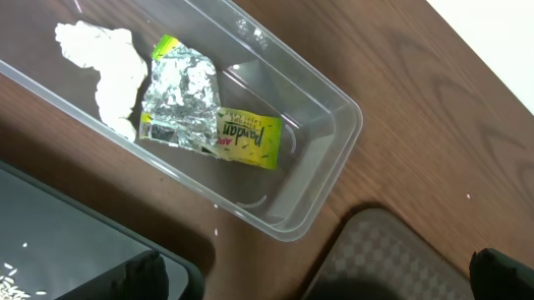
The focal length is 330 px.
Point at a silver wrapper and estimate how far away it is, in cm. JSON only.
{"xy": [182, 95], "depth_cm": 29.7}
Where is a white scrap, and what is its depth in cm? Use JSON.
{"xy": [96, 47], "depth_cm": 27.1}
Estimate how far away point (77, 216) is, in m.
0.27
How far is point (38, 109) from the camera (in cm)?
27.3
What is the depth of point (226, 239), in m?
0.32
